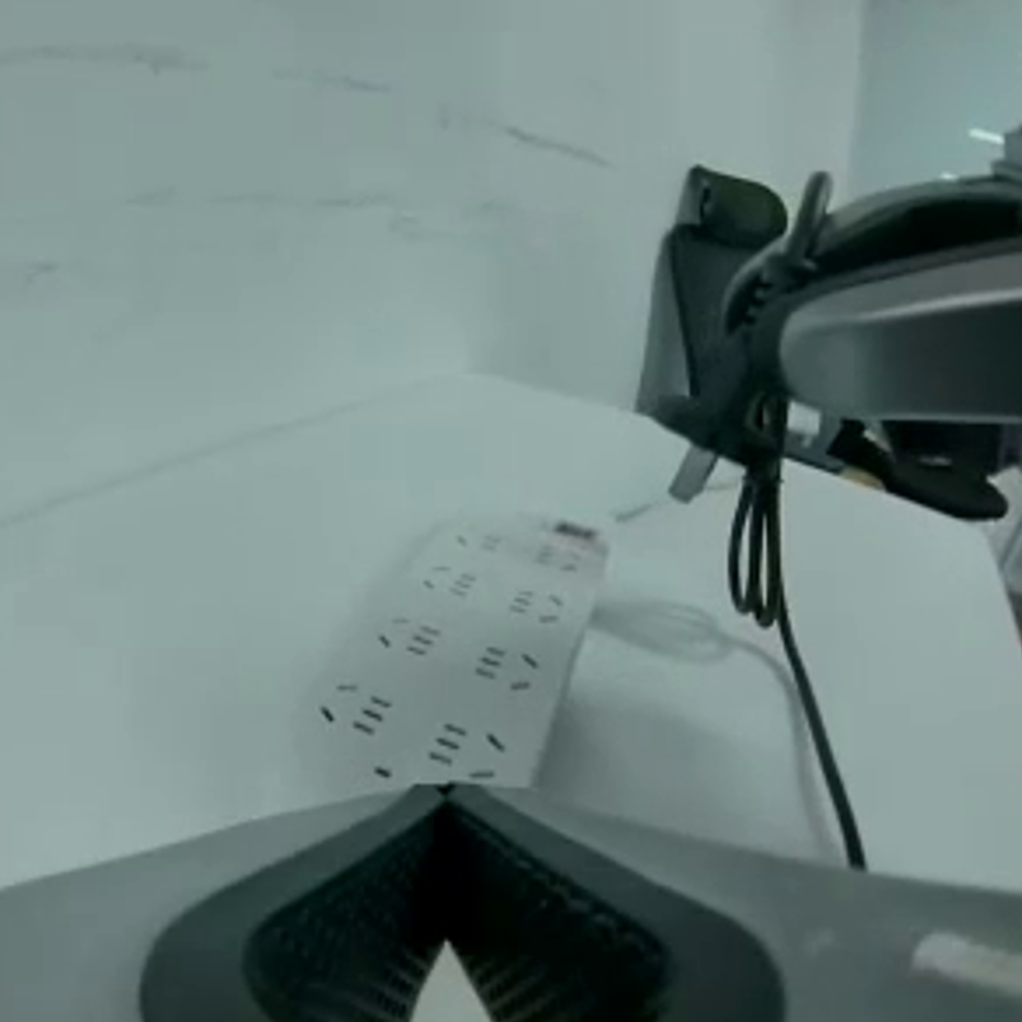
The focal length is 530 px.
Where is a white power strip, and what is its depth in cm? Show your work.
Position in the image: (470, 652)
Opposite edges: (343, 630), (558, 702)
Apparent size = √((558 - 343)² + (702 - 630)²) = 227 px
Real size ≈ 9.3 cm
Depth = focal length × real size / apparent size = 530 × 9.3 / 227 = 21.7 cm
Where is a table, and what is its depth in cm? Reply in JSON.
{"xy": [148, 687], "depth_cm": 21.4}
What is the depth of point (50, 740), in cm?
18.3
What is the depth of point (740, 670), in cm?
23.8
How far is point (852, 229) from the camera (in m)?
0.114
